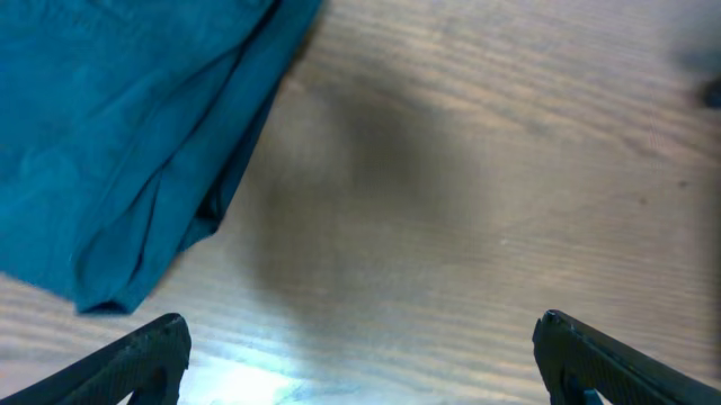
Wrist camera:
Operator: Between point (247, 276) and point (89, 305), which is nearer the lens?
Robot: point (89, 305)
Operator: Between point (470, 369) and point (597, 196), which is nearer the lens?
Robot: point (470, 369)
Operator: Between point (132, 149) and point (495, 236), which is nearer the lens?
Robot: point (132, 149)
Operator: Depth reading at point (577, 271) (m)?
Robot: 0.248
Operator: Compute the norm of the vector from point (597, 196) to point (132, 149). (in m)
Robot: 0.298
